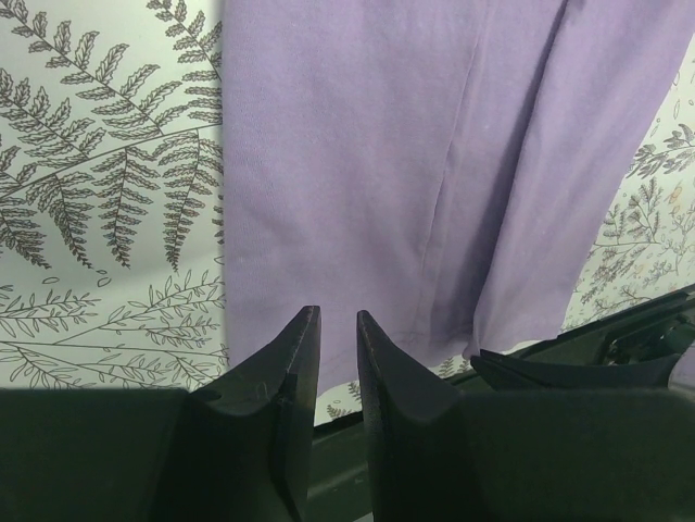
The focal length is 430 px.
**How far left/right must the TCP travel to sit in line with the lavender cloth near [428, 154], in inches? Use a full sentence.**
Seen from the wrist camera, the lavender cloth near [428, 154] is offset from the fingertips by 1.7 in to the right.

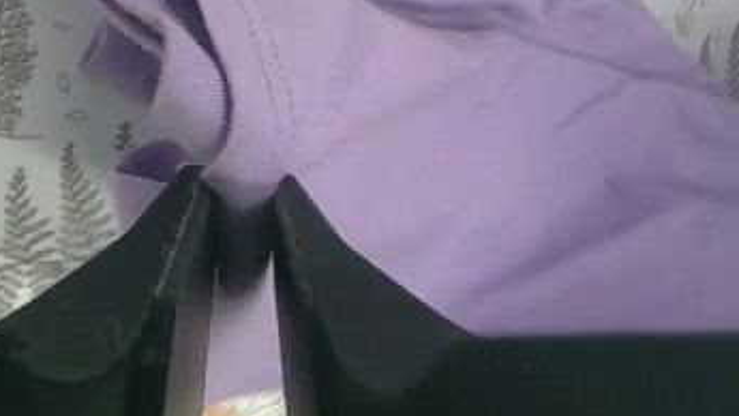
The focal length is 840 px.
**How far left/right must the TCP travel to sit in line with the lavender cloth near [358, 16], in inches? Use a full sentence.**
Seen from the wrist camera, the lavender cloth near [358, 16] is offset from the fingertips by 1.2 in to the right.

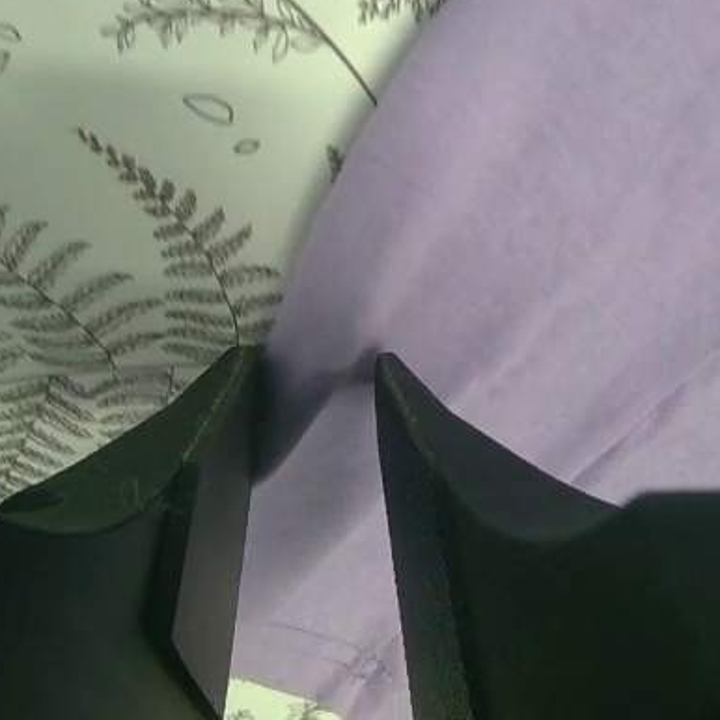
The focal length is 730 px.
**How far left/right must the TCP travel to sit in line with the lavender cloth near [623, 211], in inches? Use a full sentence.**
Seen from the wrist camera, the lavender cloth near [623, 211] is offset from the fingertips by 2.4 in to the right.

